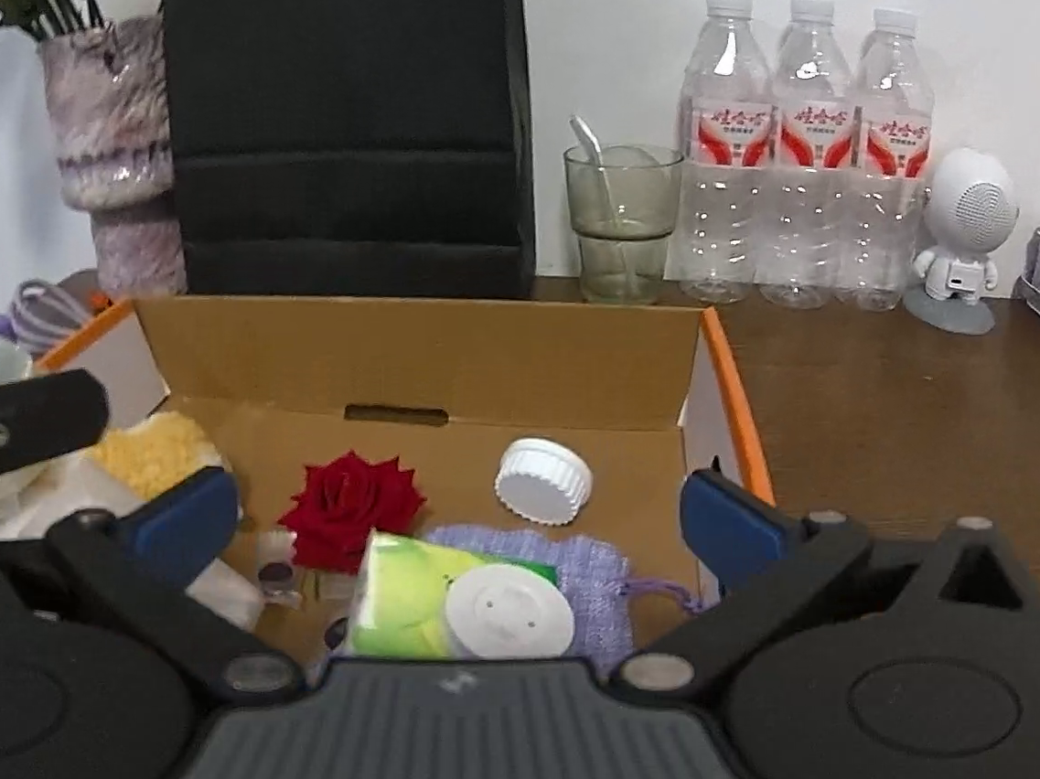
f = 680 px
Q: Can the hand, opened 2 inches, get around the small white cap at pixel x=541, y=484? Return a boolean.
A: True
Q: Can you tell me which is farther away, the green packet at pixel x=404, y=579 or the small white cap at pixel x=541, y=484?
A: small white cap
